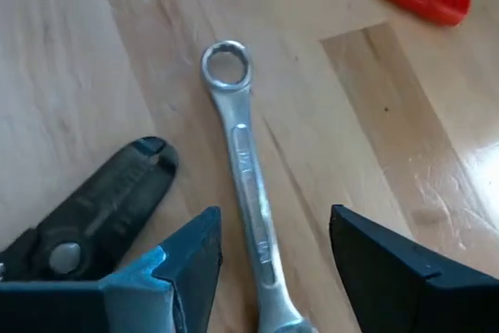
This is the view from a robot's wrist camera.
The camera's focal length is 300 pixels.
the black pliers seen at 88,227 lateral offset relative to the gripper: left by 0.065 m
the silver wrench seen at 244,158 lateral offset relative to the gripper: left by 0.013 m
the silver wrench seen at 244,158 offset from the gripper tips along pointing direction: 0.018 m
